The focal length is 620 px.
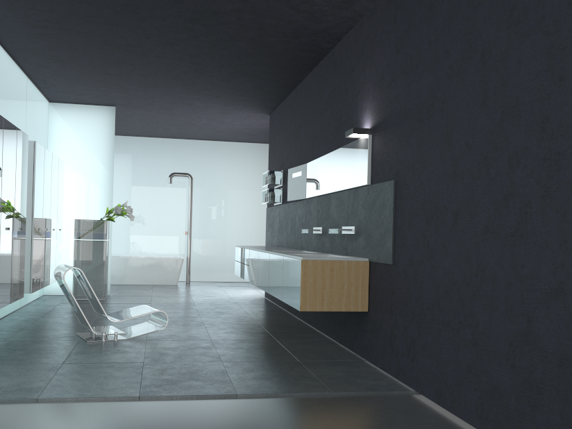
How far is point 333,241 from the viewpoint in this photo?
7793 millimetres

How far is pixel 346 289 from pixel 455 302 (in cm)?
192

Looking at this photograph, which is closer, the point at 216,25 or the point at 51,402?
the point at 51,402

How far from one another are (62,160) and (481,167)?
9634mm

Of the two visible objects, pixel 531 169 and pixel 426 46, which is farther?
pixel 426 46

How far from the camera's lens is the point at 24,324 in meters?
8.23

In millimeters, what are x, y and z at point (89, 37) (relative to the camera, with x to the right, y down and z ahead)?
(-2535, -2282, 7947)

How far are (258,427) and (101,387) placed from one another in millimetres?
1588

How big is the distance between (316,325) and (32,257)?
4.21m

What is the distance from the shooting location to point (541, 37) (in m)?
3.70

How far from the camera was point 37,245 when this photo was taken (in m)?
9.13

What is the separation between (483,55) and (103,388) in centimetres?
390

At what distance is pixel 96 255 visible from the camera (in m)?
11.3

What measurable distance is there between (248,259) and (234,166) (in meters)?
6.85

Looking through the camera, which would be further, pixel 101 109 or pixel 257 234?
pixel 257 234

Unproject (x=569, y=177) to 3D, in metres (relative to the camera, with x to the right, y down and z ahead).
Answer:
(1.54, -0.20, 3.39)

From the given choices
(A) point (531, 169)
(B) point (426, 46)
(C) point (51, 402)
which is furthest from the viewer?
(B) point (426, 46)

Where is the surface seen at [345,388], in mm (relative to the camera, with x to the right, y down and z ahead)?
(513, 1503, 5287)

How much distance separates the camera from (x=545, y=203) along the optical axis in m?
3.59

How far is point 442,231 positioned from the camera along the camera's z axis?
4865 mm

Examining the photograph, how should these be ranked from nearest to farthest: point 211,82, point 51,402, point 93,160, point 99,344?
point 51,402 < point 99,344 < point 211,82 < point 93,160

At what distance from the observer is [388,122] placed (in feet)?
20.1

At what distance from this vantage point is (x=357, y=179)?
689cm
